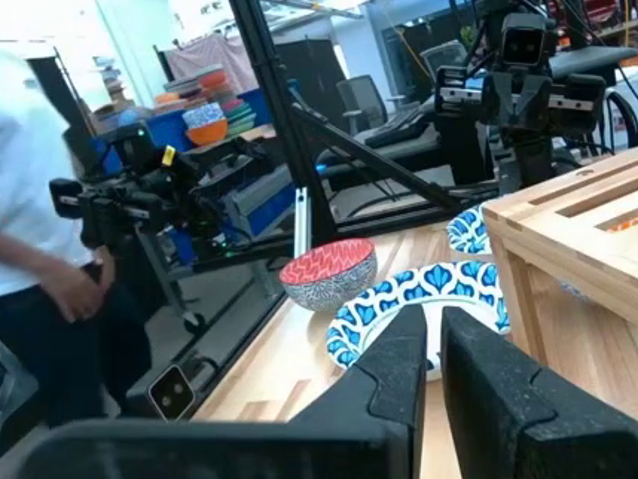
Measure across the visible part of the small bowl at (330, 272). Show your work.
Actual size ~ 11.2 cm
Edge pixels: (291, 297), (373, 252)
Size in the image = sqrt((373 - 291)**2 + (297 - 252)**2) = 94 px
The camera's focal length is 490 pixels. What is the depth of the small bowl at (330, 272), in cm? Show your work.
Depth = focal length * actual size / size in the image = 490 * 11.2 / 94 = 58.4 cm
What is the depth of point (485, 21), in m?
0.539
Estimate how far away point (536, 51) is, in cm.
53.5
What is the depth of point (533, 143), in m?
0.697
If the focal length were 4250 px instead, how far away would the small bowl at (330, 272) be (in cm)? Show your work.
Depth = focal length * actual size / size in the image = 4250 * 11.2 / 94 = 506.4 cm
